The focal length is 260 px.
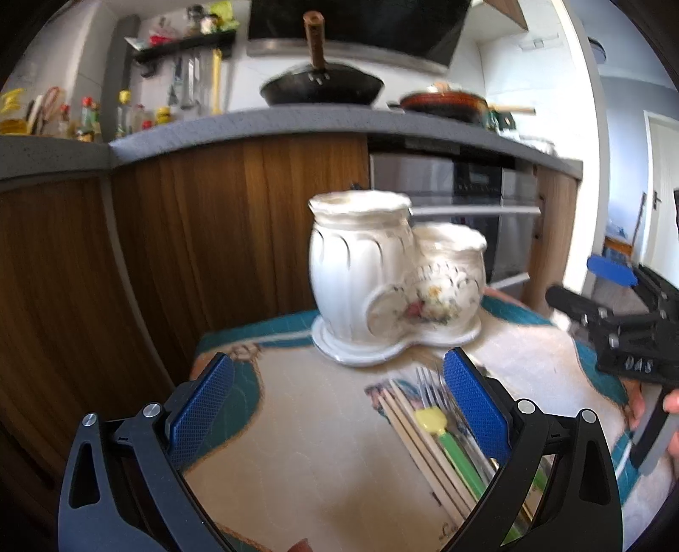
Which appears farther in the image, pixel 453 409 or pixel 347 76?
pixel 347 76

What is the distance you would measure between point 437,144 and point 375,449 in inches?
26.52

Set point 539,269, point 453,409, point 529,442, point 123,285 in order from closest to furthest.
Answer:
1. point 529,442
2. point 453,409
3. point 123,285
4. point 539,269

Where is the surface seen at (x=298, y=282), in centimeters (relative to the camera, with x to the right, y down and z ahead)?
(-7.7, 0.3, 48.4)

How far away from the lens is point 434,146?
0.579 metres

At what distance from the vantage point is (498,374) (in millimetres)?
214

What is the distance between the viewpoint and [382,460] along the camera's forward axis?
15.3 cm

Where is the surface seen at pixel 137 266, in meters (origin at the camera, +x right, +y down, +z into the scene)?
(-0.361, -0.025, 0.365)

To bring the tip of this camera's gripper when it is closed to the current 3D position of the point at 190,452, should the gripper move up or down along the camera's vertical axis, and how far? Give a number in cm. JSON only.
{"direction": "down", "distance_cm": 2.1}

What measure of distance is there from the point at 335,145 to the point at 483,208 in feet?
1.190

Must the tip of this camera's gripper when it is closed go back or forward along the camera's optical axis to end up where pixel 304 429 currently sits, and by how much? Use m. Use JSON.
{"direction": "forward", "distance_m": 0.050}

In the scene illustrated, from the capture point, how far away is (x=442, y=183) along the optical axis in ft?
1.651

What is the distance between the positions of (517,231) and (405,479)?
2.483ft

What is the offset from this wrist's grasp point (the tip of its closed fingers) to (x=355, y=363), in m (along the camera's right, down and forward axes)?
(0.015, 0.040, 0.098)

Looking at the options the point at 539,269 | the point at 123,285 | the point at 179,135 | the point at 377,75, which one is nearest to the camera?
the point at 179,135

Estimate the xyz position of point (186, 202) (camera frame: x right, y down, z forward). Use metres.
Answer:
(-0.251, -0.128, 0.361)

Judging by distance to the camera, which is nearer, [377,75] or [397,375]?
[397,375]

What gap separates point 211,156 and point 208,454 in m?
0.400

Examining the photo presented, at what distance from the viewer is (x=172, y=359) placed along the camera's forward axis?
451 mm

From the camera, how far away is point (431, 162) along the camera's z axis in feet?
1.570

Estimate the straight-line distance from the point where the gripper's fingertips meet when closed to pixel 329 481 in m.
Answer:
0.102

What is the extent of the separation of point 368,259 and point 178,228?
1.148 feet

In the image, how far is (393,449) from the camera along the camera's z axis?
16.0 centimetres

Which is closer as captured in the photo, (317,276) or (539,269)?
(317,276)

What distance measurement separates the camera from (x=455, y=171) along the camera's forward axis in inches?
19.89

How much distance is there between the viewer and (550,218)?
2.264 feet

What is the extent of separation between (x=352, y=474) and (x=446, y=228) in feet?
0.827
